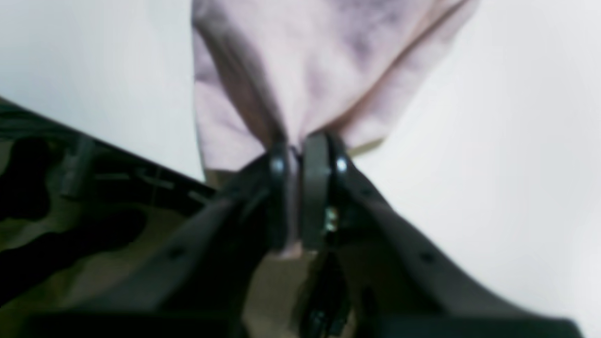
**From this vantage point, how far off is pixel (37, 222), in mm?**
841 mm

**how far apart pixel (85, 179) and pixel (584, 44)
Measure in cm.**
100.2 cm

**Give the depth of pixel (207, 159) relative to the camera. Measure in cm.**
11.3 cm

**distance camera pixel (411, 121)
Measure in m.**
0.113 m

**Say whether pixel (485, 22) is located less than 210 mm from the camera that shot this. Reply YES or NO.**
YES

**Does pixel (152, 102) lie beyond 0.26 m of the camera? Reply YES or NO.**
NO

